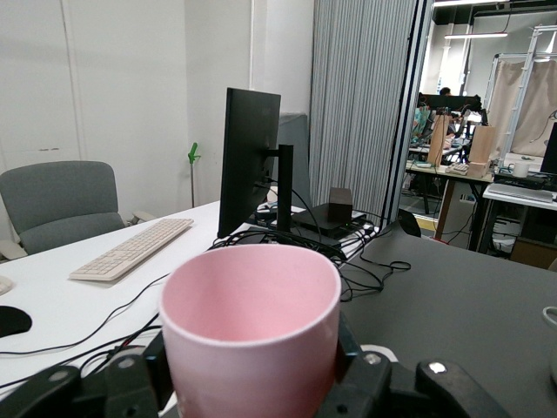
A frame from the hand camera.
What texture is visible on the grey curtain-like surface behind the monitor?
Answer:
Narrow vertical ridges.
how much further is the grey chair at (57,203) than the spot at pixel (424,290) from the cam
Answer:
0.64 m
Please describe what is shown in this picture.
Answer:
The picture shows a pink cup in front of office desks with a monitor, a keyboard and tangled black cables, with a grey chair to the left and a further work area in the background.
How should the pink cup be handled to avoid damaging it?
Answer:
Grip it gently and keep it upright.
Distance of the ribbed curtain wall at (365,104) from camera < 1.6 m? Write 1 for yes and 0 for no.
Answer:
0
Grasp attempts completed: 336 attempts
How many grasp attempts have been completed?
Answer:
A total of 336 grasp attempts have been completed.
